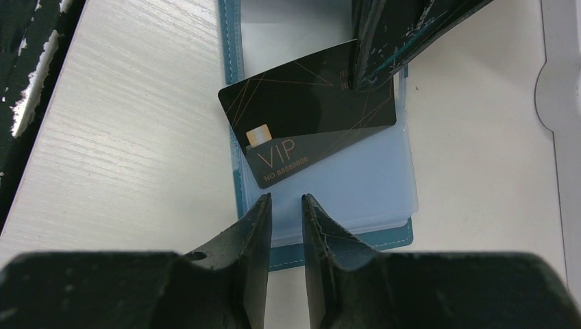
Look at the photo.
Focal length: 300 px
> Let me know the depth of the black card at (x=301, y=116). Use cm. Round it. Number only.
14
> Which has the larger depth value, the spot at pixel (x=368, y=113) or the spot at pixel (x=474, y=46)?
spot at pixel (x=474, y=46)
> Distance from camera to the spot at pixel (x=118, y=89) minus distance to the spot at pixel (x=251, y=218): what is it? Use cm. Round it. Number only.
3
> What's the distance from my viewpoint to the white table at (x=123, y=137)? Use cm. Round it. Number only.
14
> If I drew a straight line from the white table at (x=123, y=137) to the black card at (x=301, y=116), how long would it be? Use cm. Round it. Number only.
8
> Looking at this photo, what's the depth of the spot at pixel (x=331, y=53)? Use cm. Round it. Number only.
14
